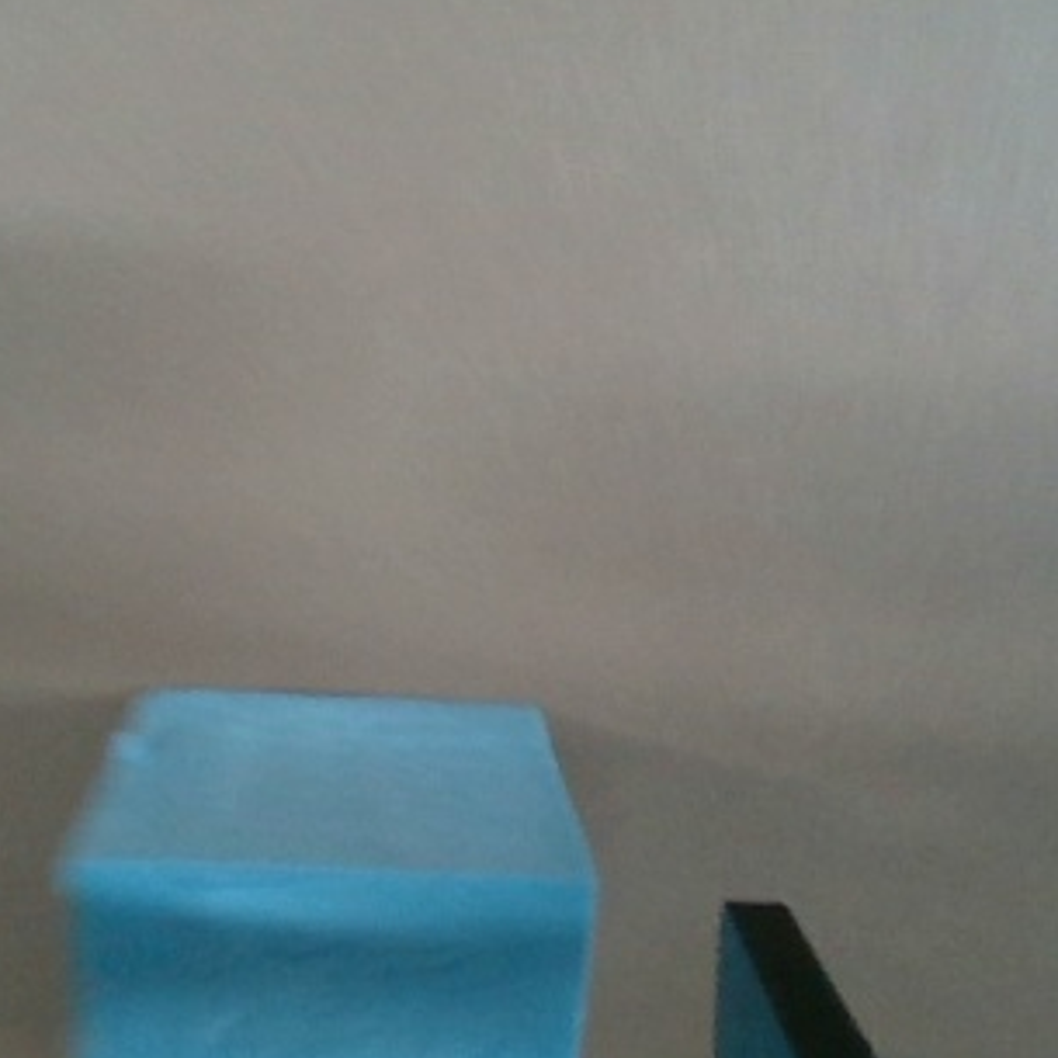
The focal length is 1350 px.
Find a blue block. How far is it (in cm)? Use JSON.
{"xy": [334, 893], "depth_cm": 15.0}
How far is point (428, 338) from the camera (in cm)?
19.6
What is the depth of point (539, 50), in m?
0.189
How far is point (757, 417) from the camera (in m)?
0.198
